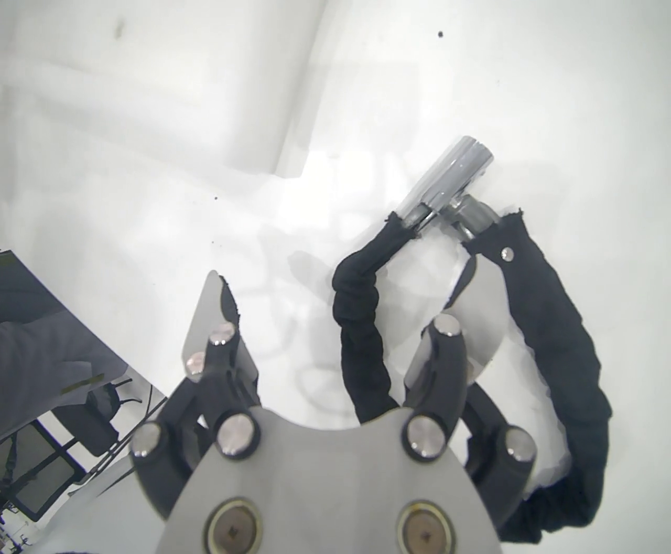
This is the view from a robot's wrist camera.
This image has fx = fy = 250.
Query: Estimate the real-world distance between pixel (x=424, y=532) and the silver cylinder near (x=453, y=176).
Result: ~12.2 centimeters
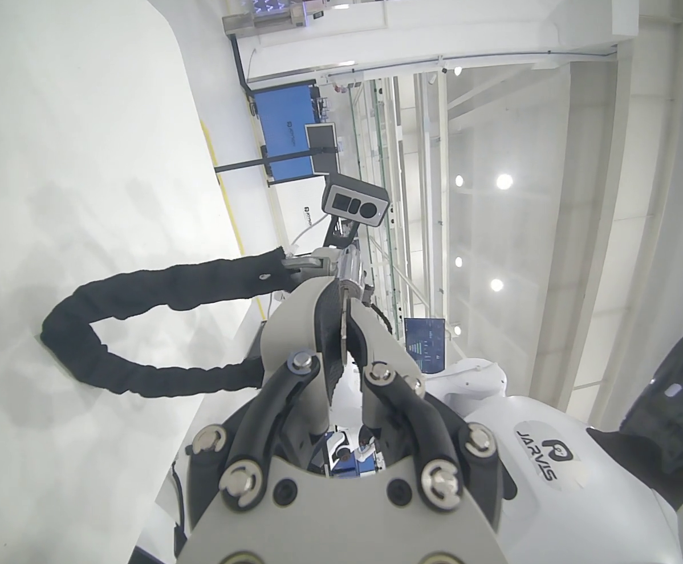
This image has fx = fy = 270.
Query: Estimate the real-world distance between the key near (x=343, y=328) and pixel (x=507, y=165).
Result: ~501.2 centimeters
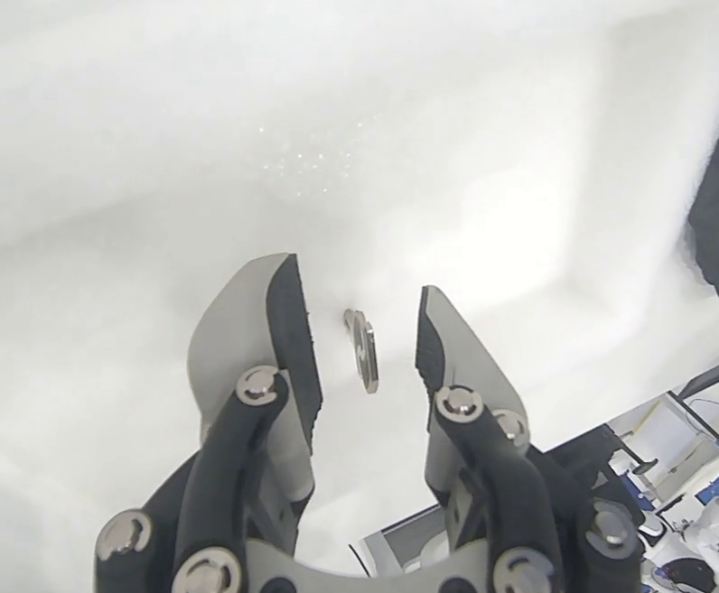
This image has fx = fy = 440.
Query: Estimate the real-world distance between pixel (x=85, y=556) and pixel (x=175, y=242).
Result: ~18.7 centimeters
